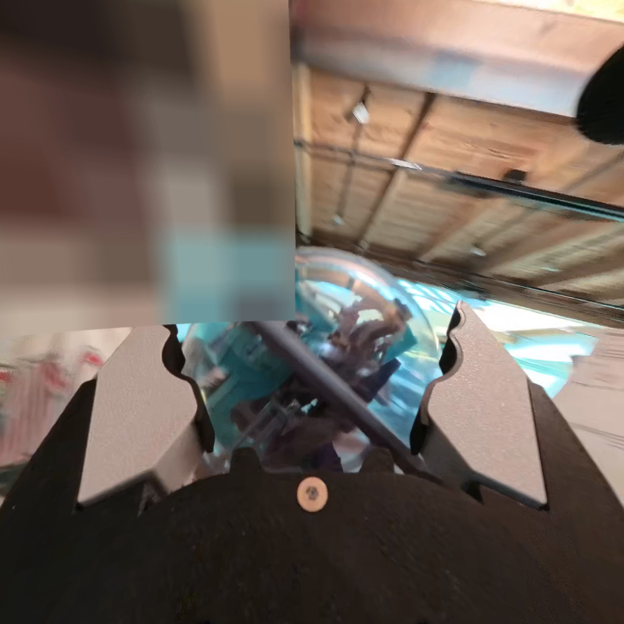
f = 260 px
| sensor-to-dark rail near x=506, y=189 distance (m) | 2.65 |
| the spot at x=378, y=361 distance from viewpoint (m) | 0.15 |
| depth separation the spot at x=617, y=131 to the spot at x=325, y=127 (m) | 2.22 |
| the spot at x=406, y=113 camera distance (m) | 2.57 |
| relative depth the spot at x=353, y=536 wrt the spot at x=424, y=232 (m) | -4.67 |
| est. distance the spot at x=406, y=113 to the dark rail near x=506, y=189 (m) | 1.26 |
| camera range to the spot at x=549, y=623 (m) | 0.04 |
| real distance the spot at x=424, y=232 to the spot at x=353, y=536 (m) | 5.30 |
